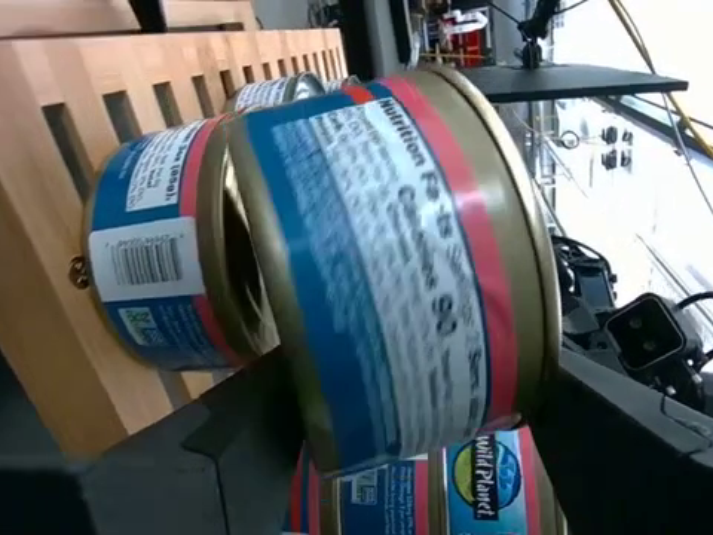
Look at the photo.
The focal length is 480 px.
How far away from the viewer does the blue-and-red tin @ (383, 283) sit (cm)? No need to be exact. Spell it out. Eight centimetres.
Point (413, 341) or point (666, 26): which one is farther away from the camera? Point (666, 26).
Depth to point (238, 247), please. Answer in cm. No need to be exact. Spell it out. Twelve centimetres.
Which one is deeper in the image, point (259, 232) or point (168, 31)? Point (168, 31).
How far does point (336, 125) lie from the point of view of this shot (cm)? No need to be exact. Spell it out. Nine centimetres.
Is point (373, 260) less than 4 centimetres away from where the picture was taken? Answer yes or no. No.
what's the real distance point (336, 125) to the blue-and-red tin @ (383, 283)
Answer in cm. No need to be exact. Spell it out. Three centimetres.
